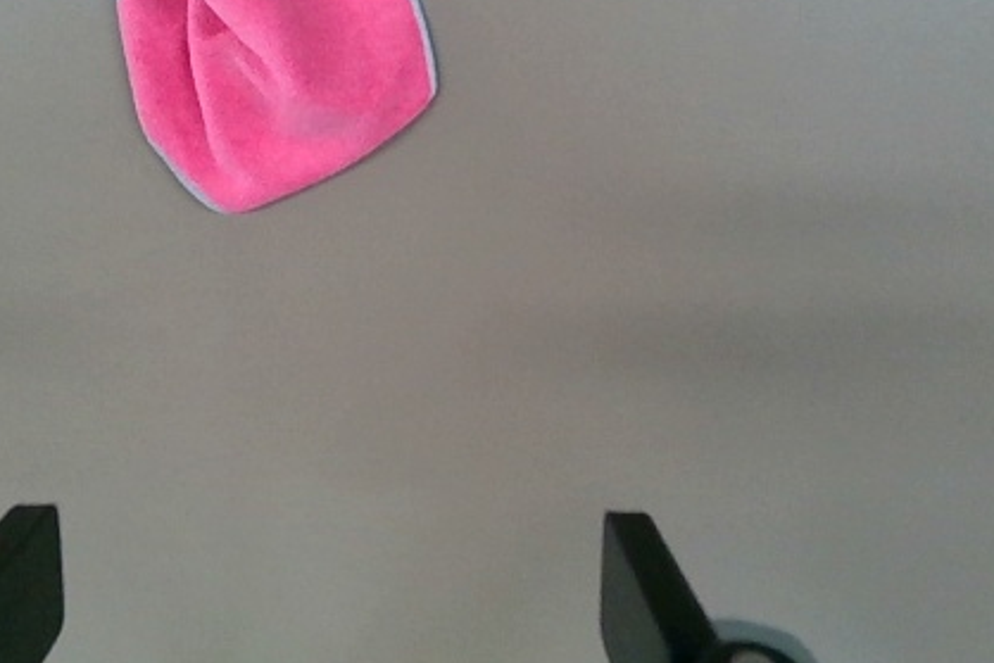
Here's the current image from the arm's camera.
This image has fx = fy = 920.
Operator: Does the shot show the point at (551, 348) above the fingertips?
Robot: yes
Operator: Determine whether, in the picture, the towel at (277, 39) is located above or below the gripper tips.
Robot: above
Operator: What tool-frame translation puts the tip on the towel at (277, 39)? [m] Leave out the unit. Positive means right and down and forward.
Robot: [-0.053, -0.105, +0.354]
